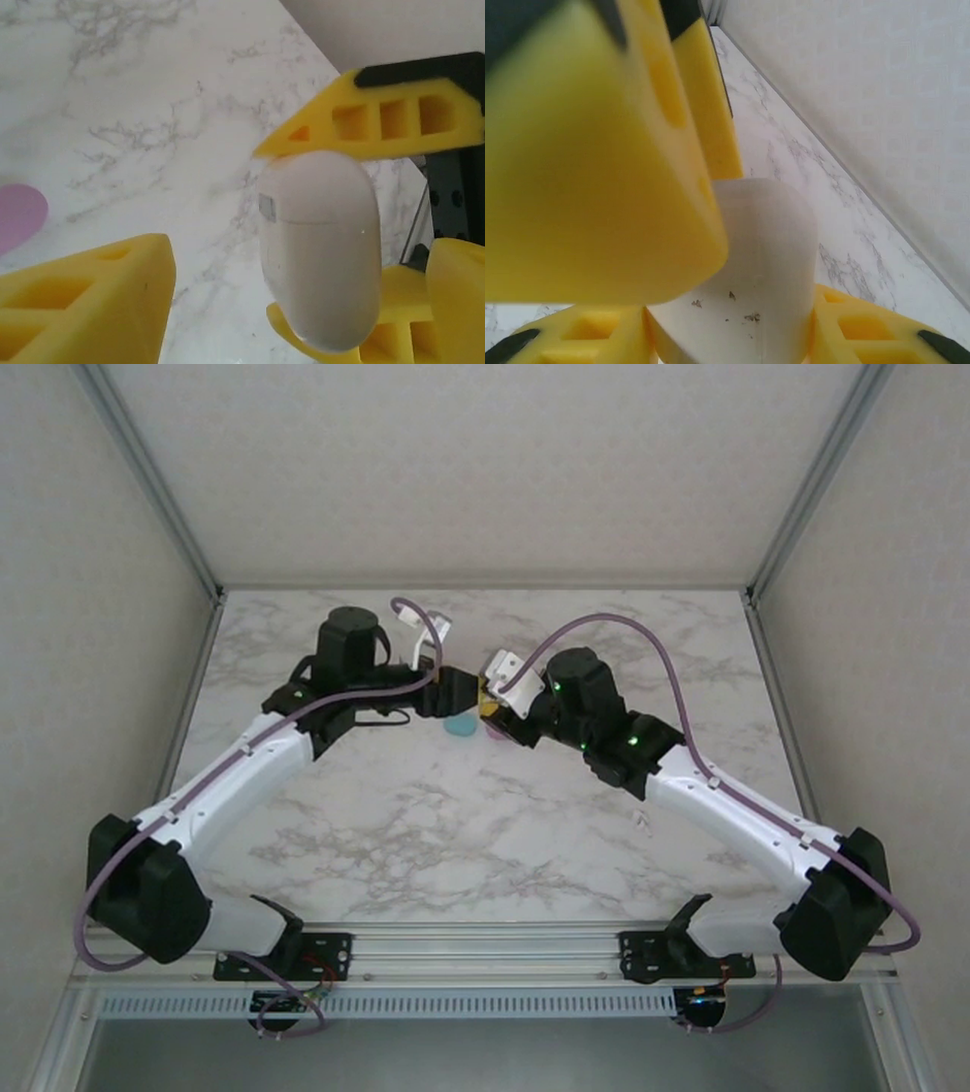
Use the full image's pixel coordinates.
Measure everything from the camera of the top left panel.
Range to the white oval charging case at (x=314, y=258)?
Answer:
About 77mm from the camera.
Could you tell me how long the white oval charging case at (x=314, y=258) is in the real world?
Answer:
Somewhere around 40mm.
Give me the width of the white oval charging case at (x=314, y=258), please.
Answer:
Roughly 27mm.
